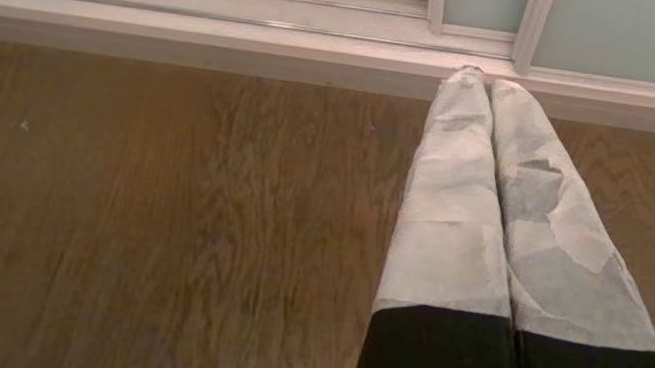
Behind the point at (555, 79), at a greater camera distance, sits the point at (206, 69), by five inches.
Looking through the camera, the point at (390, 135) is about thirty inches away.
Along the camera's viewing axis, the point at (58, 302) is twenty-eight inches out.
